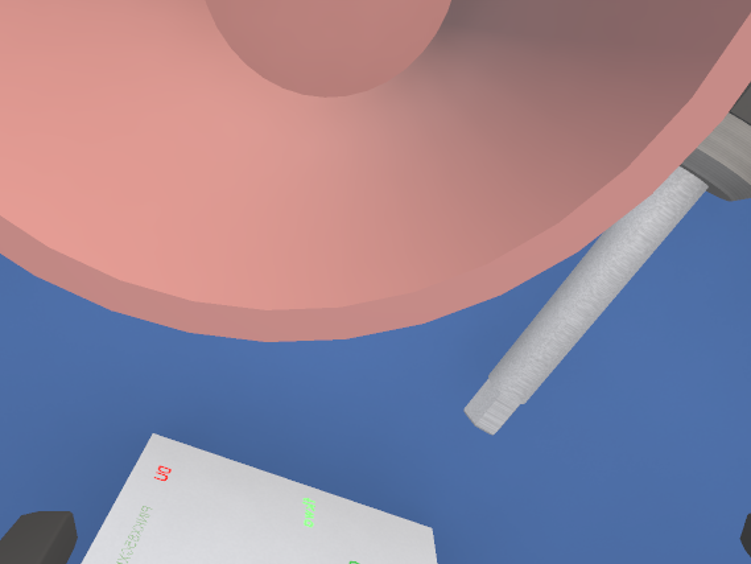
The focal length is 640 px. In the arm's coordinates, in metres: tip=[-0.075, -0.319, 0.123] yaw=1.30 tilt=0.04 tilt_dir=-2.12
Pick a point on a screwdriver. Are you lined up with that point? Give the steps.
Screwdriver: pixel (619, 259)
Where the gripper would land: (390, 337)
Gap right in the picture ≈ 0.043 m
Gap up in the picture ≈ 0.026 m
Picture right, in the arm's axes = (cos(yaw), sin(yaw)) = (cos(1.30), sin(1.30)) = (0.267, 0.964)
Picture up, in the arm's axes = (-sin(yaw), cos(yaw)) = (-0.964, 0.267)
Move = gap right · picture right + gap up · picture up = 0.043 · (0.267, 0.964) + 0.026 · (-0.964, 0.267) = (-0.014, 0.048) m
Goal = tip + move = (-0.075, -0.319) + (-0.014, 0.048) = (-0.089, -0.271) m
Distance to move = √((-0.014)² + 0.048²) = 0.050 m
Lined up (within 0.02 m)? 0.050 ≥ 0.02, so no
